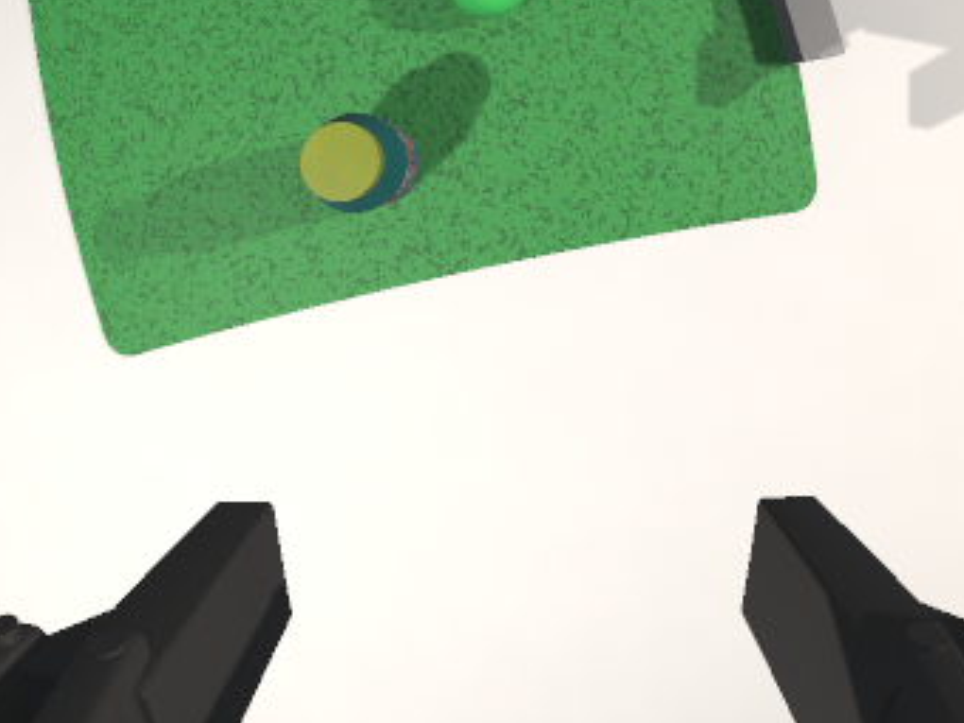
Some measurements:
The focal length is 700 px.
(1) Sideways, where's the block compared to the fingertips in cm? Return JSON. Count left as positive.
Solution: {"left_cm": -14.7}
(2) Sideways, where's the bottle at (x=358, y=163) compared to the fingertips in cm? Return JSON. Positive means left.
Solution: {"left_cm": 5.7}
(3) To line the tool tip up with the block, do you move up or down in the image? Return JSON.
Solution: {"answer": "up"}
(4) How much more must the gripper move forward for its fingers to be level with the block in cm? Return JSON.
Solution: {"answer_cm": 25.4}
